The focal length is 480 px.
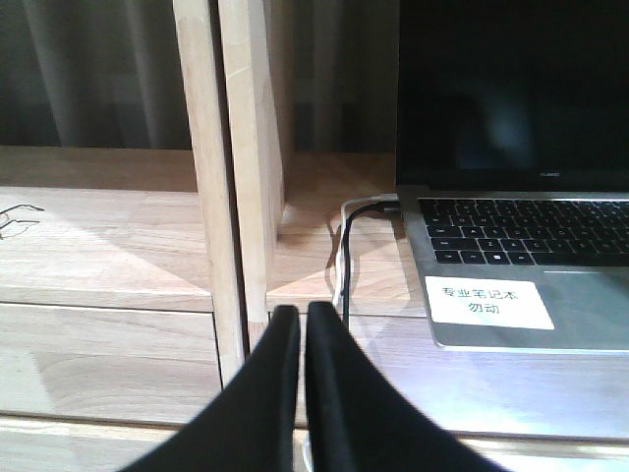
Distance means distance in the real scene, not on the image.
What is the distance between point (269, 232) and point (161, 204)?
17.2 cm

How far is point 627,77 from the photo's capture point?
0.485 m

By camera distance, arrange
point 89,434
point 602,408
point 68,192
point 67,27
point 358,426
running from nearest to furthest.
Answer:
point 358,426 < point 602,408 < point 89,434 < point 68,192 < point 67,27

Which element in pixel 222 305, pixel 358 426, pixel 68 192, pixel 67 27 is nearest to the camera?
pixel 358 426

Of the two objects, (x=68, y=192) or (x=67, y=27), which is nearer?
(x=68, y=192)

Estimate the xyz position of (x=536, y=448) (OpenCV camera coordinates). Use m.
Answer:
(0.207, 0.208, 0.436)

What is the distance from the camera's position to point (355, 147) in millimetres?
700

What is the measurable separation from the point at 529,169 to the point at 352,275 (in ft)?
0.779

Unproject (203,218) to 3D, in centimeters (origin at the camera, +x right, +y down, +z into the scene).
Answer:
(-7.0, 0.2, 34.0)

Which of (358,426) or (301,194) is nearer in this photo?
(358,426)

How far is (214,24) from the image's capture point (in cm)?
28.2

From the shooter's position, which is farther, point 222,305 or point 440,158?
point 440,158

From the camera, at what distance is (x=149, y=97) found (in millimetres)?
707

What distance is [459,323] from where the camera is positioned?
330 mm

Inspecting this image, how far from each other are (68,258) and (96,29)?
1.283 ft

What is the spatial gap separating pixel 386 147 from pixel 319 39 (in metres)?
0.173

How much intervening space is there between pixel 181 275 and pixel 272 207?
0.093 m

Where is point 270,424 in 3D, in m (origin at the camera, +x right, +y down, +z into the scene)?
(-0.005, 0.029, 0.069)

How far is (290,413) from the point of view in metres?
0.075

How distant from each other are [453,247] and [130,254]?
0.907 feet

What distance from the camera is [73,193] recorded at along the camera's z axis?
0.533 m

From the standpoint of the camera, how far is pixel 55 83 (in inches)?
28.01

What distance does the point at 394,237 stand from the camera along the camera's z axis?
446 millimetres
